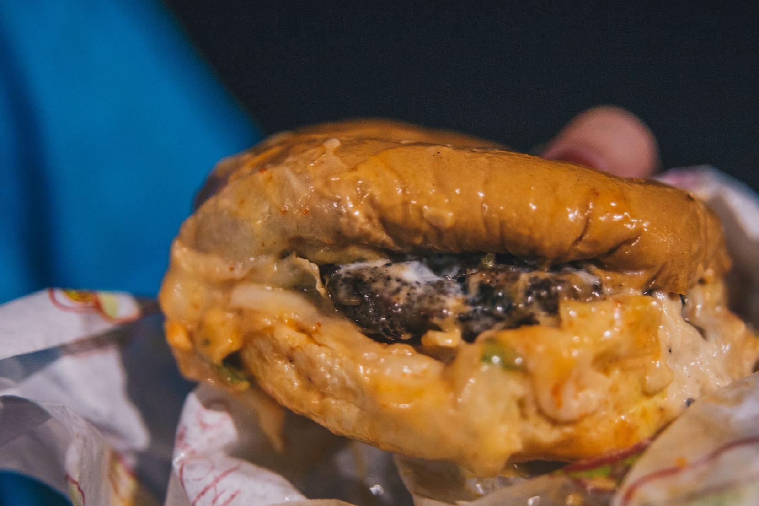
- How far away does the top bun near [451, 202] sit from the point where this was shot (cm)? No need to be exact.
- That's 14cm.
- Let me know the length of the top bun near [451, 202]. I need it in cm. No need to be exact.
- Around 9cm long.
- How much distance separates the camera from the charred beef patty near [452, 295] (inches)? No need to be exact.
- 6in from the camera.
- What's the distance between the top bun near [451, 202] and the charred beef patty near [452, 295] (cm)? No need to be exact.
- roughly 2cm
